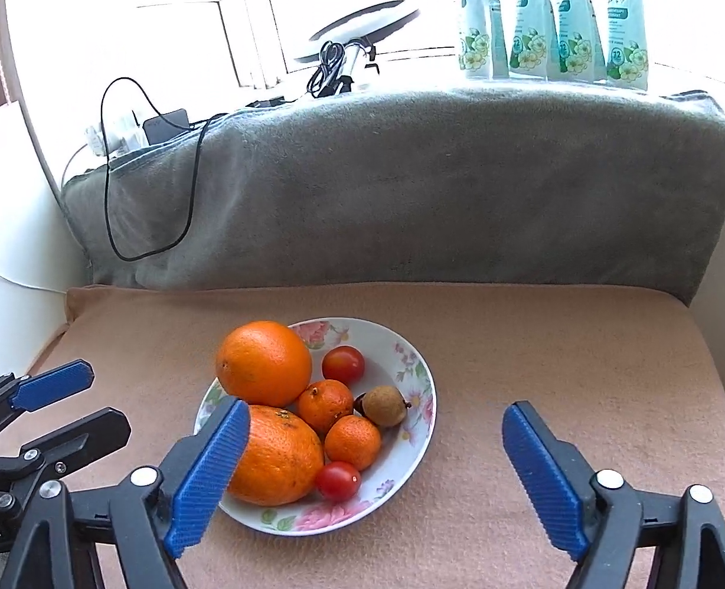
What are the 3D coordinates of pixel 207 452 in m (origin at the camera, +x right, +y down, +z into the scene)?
(-0.040, 0.040, 0.081)

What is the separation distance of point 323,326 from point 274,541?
0.576ft

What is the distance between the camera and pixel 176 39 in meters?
0.68

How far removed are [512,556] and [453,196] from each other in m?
0.26

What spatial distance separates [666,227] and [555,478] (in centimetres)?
28.0

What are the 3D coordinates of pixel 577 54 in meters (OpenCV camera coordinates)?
(0.242, -0.279, 0.294)

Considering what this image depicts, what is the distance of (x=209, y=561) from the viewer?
0.582 ft

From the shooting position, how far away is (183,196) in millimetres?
339

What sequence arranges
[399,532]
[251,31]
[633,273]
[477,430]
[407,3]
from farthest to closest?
1. [251,31]
2. [407,3]
3. [633,273]
4. [477,430]
5. [399,532]

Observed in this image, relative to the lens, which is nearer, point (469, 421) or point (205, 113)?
point (469, 421)

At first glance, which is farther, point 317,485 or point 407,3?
point 407,3

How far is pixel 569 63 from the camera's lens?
0.31 metres

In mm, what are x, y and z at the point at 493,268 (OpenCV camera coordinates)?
(117, -24, 310)

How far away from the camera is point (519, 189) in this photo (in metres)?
0.25

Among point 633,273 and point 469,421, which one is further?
point 633,273

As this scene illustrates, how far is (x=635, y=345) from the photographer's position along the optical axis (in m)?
0.24

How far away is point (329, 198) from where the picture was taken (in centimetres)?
29.3

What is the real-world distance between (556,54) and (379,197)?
0.941ft

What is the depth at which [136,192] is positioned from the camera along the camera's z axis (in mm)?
337

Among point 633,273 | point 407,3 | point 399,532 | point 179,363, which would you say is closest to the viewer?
point 399,532

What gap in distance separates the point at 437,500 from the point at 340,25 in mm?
737

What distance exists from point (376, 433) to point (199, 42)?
1.05m

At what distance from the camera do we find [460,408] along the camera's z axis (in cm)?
24.4
